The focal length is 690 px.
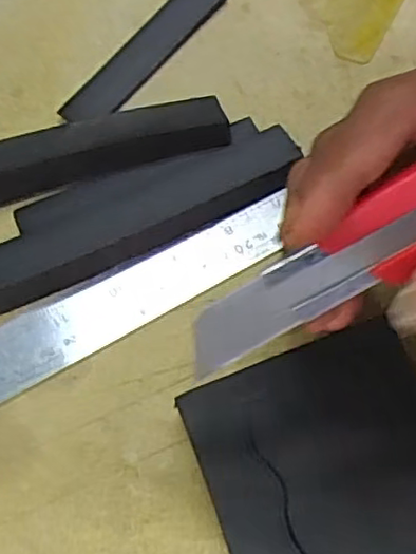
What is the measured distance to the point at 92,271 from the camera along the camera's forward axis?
28.6 centimetres

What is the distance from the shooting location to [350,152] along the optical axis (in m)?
0.17

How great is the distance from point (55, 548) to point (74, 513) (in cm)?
1.2

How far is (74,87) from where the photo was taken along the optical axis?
338mm

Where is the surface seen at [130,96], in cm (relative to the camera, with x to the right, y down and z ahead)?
(-3.7, -8.7, 33.0)

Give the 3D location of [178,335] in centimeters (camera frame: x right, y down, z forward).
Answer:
(-1.1, 2.2, 27.2)

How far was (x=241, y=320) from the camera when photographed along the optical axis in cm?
18.8

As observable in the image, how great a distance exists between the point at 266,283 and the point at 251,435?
0.07m

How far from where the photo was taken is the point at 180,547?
0.24m

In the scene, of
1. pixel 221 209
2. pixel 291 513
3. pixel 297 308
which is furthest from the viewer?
pixel 221 209

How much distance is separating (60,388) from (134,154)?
105mm

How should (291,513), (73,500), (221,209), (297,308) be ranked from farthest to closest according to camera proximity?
(221,209) > (73,500) > (291,513) > (297,308)

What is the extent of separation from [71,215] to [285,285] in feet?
0.45

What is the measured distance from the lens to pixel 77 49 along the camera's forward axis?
353 millimetres

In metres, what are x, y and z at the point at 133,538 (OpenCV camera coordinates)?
(-0.025, 0.088, 0.240)

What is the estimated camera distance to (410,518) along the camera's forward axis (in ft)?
0.71

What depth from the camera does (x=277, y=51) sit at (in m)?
0.34

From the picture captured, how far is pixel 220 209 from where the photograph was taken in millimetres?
288

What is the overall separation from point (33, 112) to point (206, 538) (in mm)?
210

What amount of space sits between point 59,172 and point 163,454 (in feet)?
0.42

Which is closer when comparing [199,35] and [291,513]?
[291,513]

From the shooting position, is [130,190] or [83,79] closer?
[130,190]
